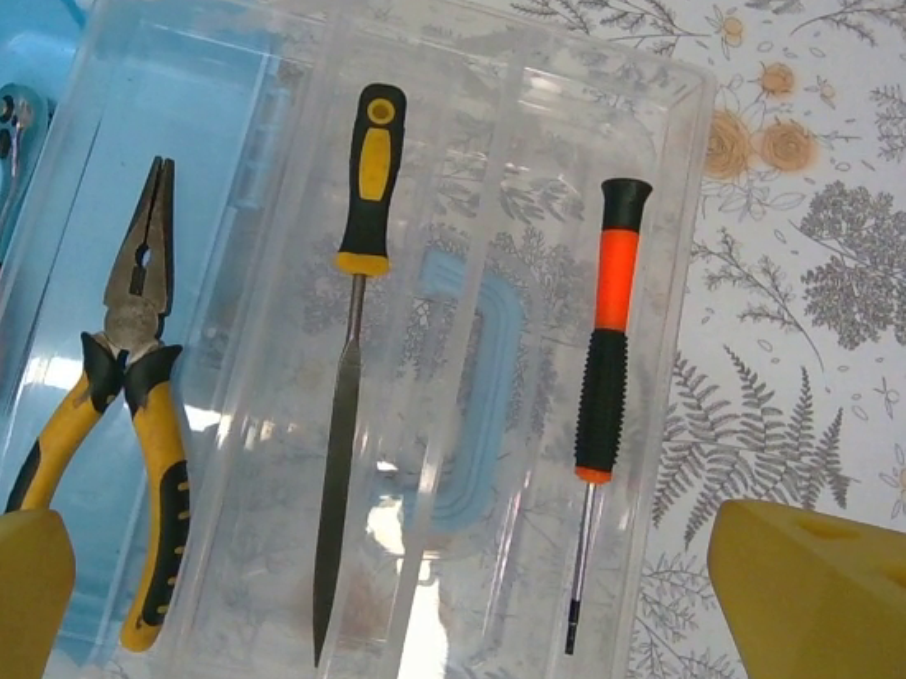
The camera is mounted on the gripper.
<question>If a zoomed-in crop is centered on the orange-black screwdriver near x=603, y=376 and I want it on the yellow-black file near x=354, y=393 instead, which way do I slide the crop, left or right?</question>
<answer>left</answer>
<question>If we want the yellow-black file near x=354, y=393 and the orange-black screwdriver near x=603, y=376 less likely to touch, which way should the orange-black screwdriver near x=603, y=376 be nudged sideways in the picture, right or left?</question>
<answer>right</answer>
